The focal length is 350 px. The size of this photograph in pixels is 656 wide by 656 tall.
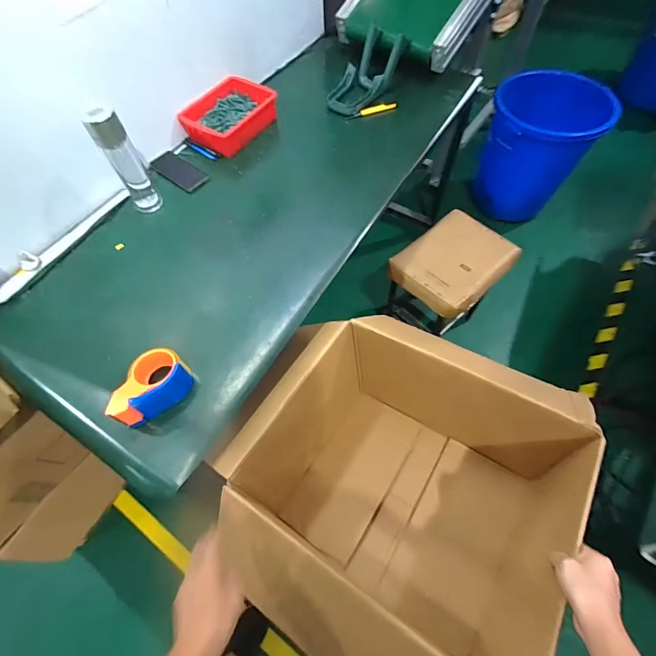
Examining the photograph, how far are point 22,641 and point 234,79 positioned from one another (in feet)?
6.091

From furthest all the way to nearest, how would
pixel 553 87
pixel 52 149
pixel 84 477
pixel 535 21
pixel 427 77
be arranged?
pixel 535 21
pixel 553 87
pixel 427 77
pixel 84 477
pixel 52 149

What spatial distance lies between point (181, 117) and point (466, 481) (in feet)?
4.036

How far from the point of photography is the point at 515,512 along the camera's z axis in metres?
0.800

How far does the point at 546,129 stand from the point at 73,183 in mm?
1570

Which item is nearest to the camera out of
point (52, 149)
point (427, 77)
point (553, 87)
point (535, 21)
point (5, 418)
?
point (5, 418)

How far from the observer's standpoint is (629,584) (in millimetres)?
1104

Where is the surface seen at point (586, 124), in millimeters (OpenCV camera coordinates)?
(969, -763, 1318)

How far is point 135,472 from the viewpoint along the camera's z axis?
61.4 cm

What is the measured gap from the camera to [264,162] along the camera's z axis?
3.292ft

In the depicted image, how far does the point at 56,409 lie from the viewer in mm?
696

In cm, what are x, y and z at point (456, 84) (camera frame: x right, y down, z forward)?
(41.4, -78.5, 113.1)

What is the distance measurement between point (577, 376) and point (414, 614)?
1.044 m

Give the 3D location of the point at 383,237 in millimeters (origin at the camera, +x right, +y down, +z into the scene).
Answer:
(264, -434, 1679)

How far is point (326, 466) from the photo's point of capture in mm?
886

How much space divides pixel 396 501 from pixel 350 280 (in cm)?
107.7

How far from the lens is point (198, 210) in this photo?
0.939 meters

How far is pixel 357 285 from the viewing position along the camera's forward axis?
1.722 metres

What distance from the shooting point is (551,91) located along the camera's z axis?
51.09 inches

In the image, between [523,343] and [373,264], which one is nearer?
[523,343]

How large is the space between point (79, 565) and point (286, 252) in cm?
118.4

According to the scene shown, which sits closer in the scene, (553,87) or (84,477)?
(84,477)

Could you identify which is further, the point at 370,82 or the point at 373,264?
the point at 373,264
